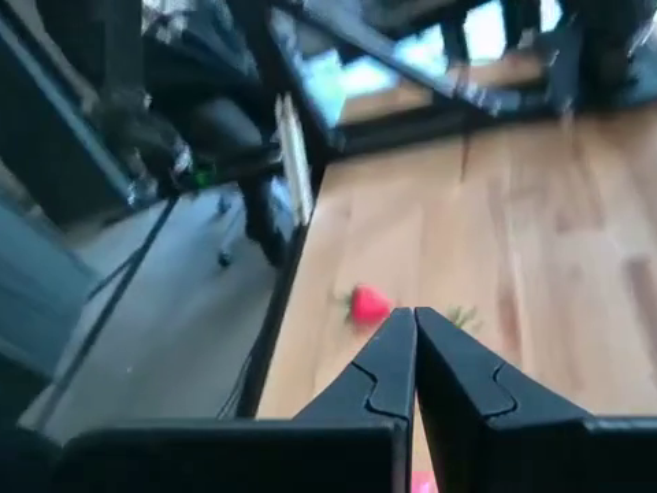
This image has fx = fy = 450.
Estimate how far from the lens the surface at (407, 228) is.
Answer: 0.472m.
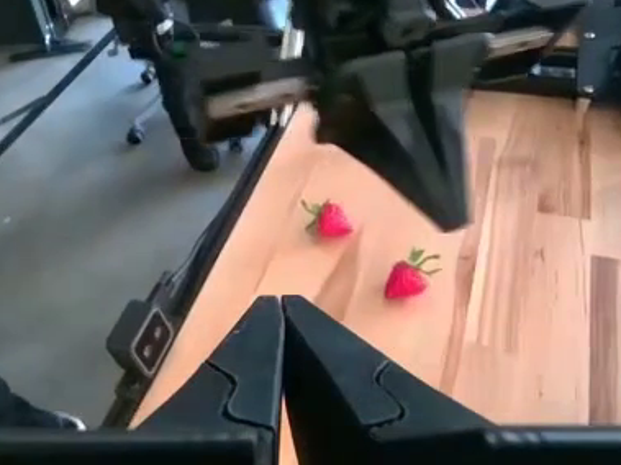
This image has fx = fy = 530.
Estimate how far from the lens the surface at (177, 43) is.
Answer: 0.734m.
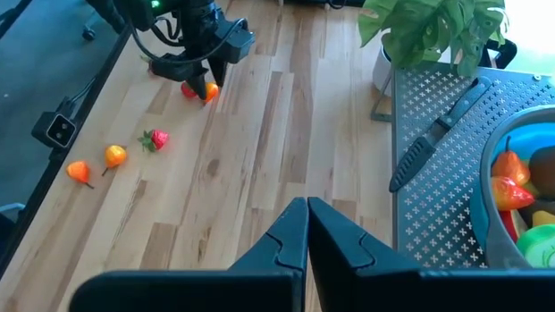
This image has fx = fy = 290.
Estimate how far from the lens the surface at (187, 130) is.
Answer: 0.508m.
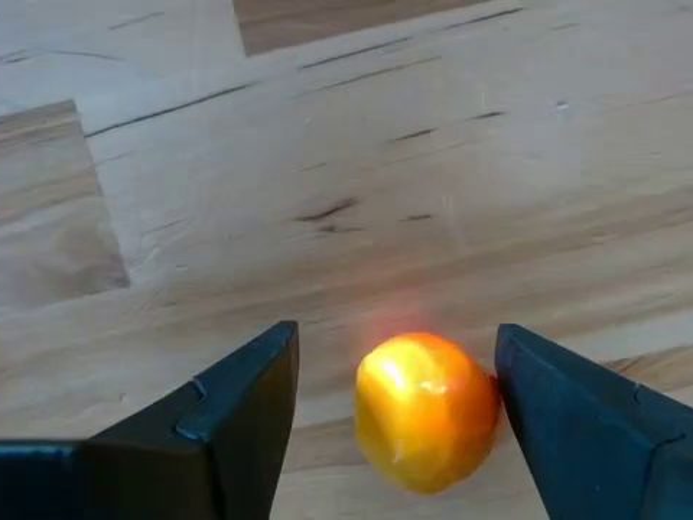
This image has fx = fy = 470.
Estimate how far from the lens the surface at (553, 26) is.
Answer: 0.099m.
